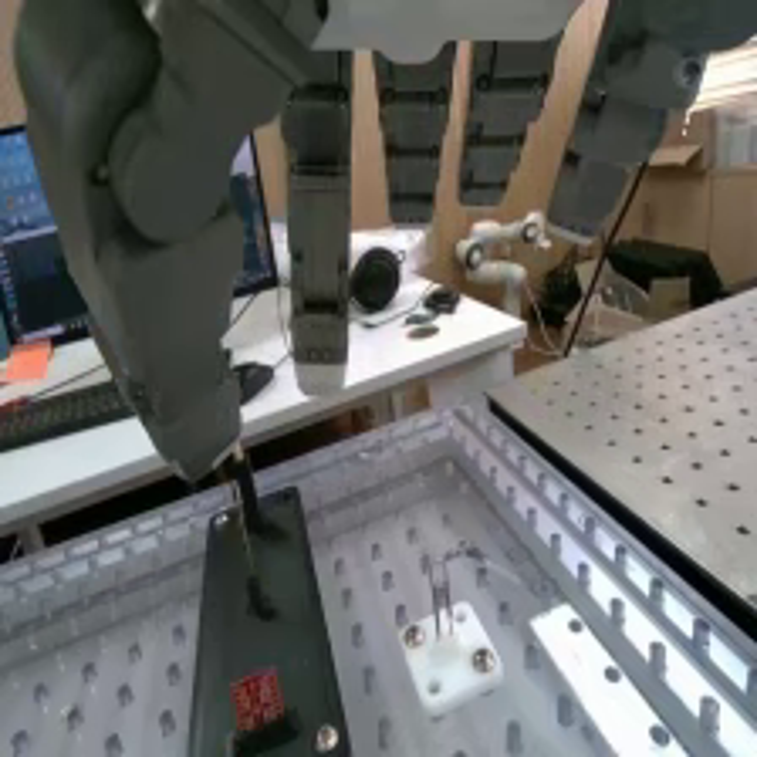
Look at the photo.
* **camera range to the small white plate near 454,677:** 21 cm
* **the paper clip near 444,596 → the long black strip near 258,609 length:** 11 cm
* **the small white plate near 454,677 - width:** 4 cm
